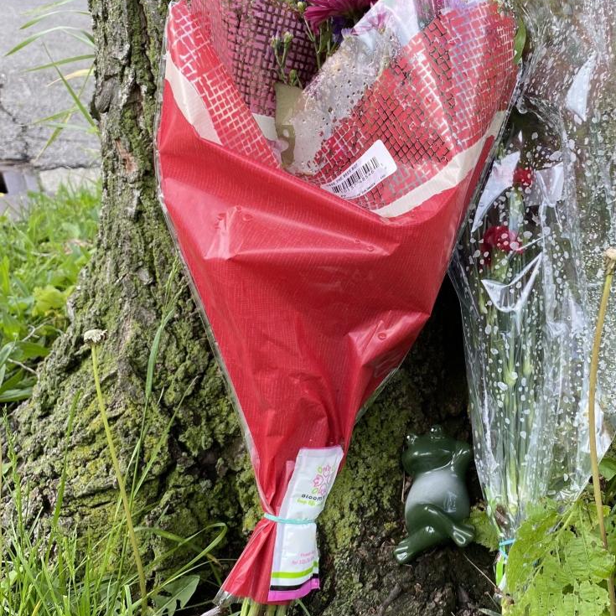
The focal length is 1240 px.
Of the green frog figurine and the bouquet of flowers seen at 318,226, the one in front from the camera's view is the bouquet of flowers.
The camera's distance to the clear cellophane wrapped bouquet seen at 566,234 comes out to 79.9 centimeters.
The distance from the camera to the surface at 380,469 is 88.5 centimeters.
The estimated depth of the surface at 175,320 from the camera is 91.0 centimeters.
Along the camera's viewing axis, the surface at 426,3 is 75.1 centimeters out.
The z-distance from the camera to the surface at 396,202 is 74.0 centimeters.
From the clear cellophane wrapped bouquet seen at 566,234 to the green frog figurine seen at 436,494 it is 19.9 centimeters.
